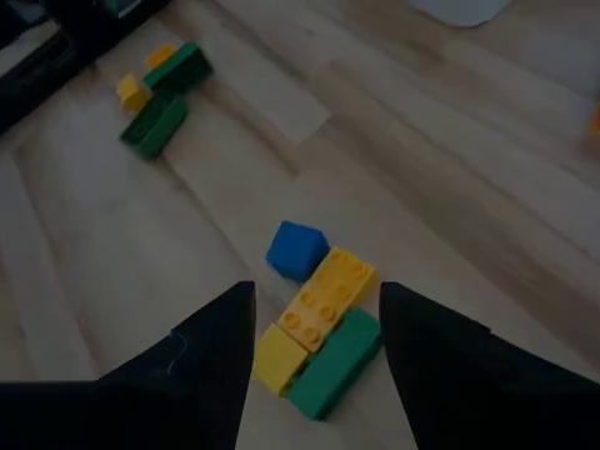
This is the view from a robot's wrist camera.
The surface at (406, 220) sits 11 inches from the camera.
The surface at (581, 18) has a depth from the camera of 12 inches.
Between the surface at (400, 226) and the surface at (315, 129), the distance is 5 inches.
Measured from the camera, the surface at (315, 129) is 13 inches away.
